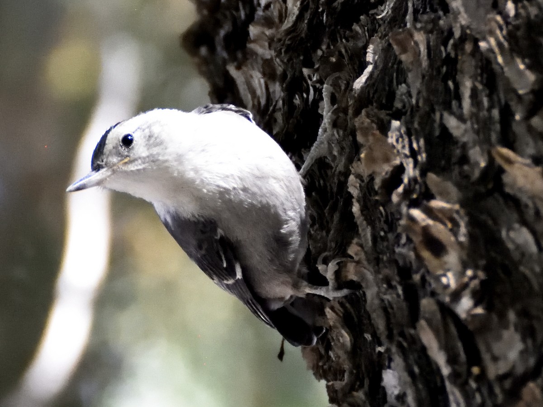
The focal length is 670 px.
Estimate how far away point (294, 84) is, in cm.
28.7
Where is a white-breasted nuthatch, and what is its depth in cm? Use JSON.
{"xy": [221, 204], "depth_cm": 24.8}
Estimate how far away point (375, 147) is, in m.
0.205
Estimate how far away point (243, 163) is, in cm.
24.7
